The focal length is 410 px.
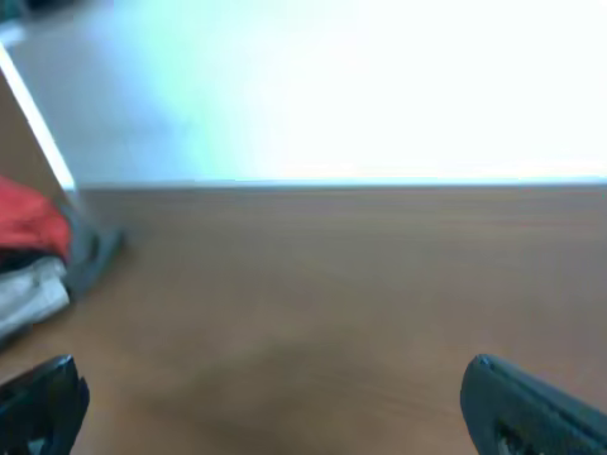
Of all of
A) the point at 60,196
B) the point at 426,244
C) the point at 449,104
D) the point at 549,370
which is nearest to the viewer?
the point at 549,370

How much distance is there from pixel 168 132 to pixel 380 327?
0.603 m

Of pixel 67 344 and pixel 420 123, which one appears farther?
pixel 420 123

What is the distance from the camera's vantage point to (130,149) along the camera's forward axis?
875 millimetres

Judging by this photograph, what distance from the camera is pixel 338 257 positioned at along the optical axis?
0.515 metres

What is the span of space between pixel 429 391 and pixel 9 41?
106.1 cm

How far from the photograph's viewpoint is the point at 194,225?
2.234 feet

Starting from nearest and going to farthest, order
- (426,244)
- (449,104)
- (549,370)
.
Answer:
(549,370) < (426,244) < (449,104)

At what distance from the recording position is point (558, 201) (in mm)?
525

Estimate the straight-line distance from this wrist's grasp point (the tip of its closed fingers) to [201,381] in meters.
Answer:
0.322

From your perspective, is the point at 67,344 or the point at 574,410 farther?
the point at 67,344

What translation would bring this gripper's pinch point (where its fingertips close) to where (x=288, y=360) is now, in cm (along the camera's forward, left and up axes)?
(29.1, 0.7, -9.1)

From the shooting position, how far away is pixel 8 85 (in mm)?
917

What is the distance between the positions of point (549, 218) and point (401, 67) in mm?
268

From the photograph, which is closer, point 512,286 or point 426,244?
point 512,286

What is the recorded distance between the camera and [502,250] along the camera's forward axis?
0.465m

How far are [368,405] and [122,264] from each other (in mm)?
444

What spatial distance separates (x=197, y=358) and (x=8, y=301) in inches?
10.99

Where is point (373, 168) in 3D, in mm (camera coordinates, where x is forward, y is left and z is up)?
(670, -111, 94)

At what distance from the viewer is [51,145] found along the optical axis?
3.218 feet

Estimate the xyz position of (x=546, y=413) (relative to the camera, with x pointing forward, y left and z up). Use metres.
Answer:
(0.070, -0.040, -0.031)

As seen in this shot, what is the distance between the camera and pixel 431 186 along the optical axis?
62.8 cm

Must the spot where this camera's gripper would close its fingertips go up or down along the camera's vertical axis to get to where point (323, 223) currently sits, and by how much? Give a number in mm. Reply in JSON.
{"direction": "up", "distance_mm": 41}

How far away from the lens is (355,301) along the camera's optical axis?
43.9cm

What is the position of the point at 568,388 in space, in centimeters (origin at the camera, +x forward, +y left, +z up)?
(31.3, -19.3, -11.8)

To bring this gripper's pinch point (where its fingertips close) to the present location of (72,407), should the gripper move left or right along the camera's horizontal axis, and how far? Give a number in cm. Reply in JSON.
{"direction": "left", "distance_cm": 4.4}

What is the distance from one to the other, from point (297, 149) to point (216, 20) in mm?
243
